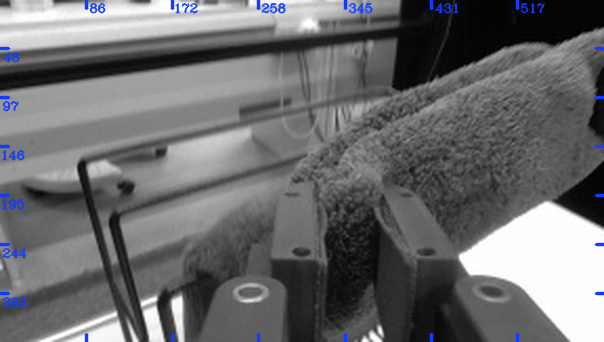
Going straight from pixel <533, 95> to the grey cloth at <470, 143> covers 0.03 metres.
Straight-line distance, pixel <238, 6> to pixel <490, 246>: 1.14 metres.
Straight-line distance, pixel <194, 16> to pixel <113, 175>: 0.75 metres.
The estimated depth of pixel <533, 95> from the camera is 0.15 metres.
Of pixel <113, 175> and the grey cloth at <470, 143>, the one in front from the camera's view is the grey cloth at <470, 143>.
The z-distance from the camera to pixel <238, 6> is 1.45 metres.
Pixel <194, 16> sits 1.34 metres from the camera.
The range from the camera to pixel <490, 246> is 0.60 metres.
